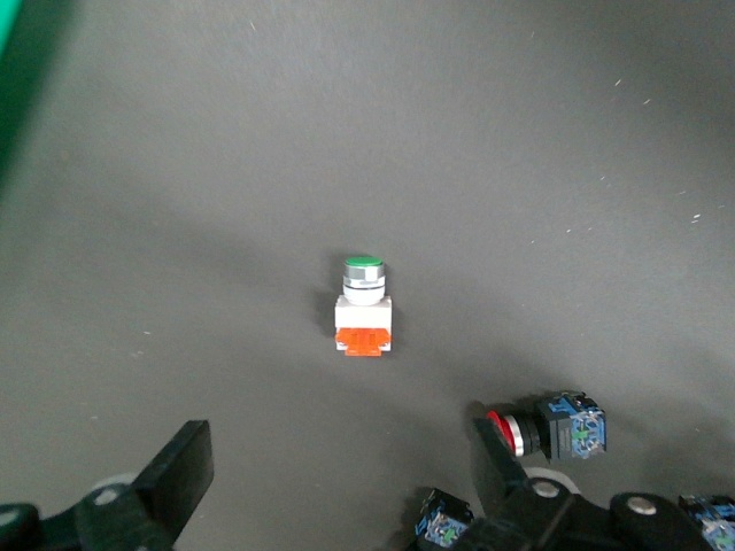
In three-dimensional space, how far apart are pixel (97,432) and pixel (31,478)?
2.9in
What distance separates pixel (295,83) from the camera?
11.1in
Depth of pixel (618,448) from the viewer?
13.5in
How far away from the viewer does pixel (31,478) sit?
14.1in
